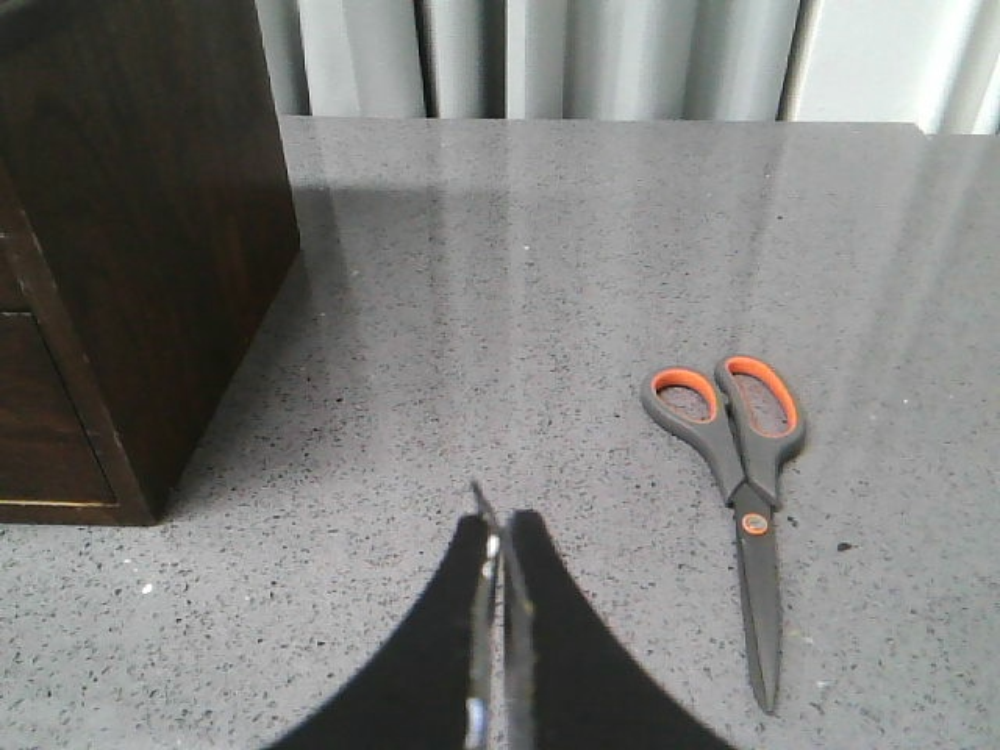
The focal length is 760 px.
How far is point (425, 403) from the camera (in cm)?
40.3
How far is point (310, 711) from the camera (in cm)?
27.4
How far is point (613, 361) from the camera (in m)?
0.430
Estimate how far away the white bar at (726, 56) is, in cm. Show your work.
True span ≈ 8.3 cm
Endpoints: (692, 51), (786, 65)
Span in pixels = √((786 − 692)² + (65 − 51)²) = 95 px
Distance = focal length × true span ÷ span in pixels = 760 × 8.3 ÷ 95 = 66.4 cm
